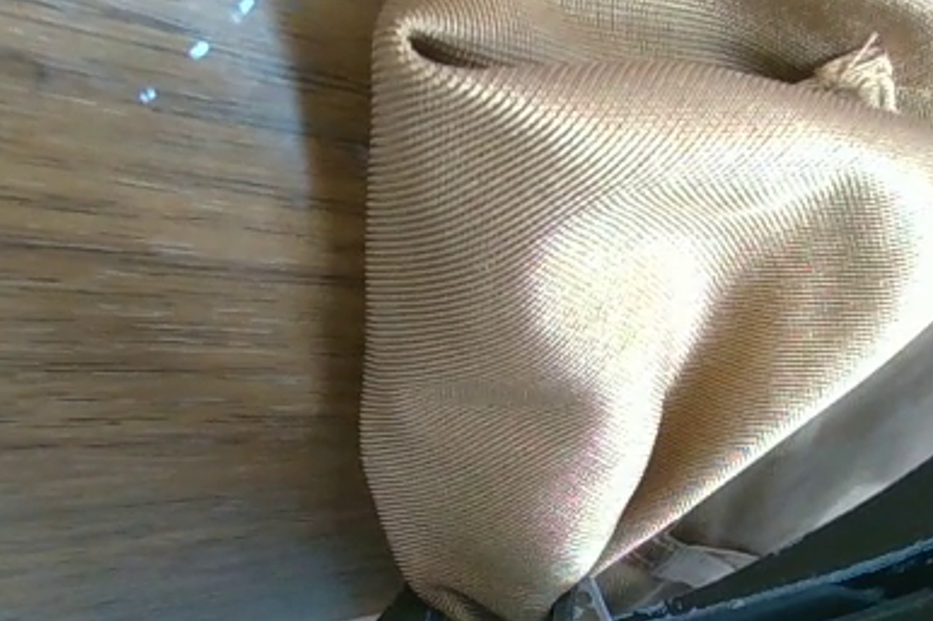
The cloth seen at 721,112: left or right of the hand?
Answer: right
